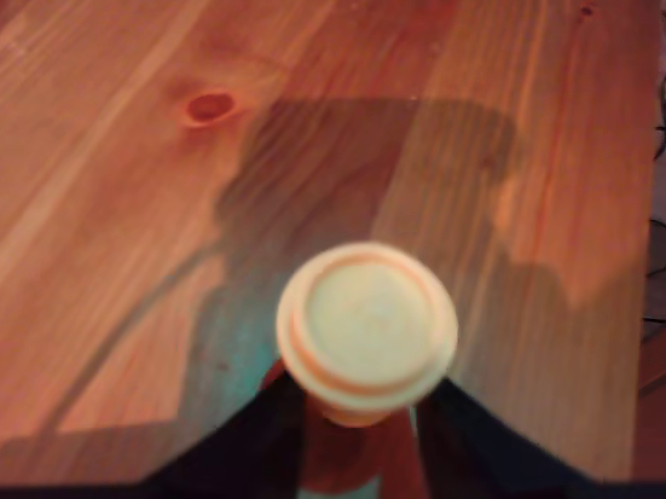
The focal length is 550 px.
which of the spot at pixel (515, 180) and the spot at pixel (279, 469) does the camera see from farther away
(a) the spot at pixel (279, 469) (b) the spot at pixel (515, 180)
b
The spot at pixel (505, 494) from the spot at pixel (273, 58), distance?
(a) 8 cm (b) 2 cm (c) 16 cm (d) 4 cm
c
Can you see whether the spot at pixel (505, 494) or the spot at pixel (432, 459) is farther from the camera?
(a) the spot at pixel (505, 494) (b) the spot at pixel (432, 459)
b
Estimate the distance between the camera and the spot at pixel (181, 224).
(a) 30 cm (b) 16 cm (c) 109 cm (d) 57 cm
b
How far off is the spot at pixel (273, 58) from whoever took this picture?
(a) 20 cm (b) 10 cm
a
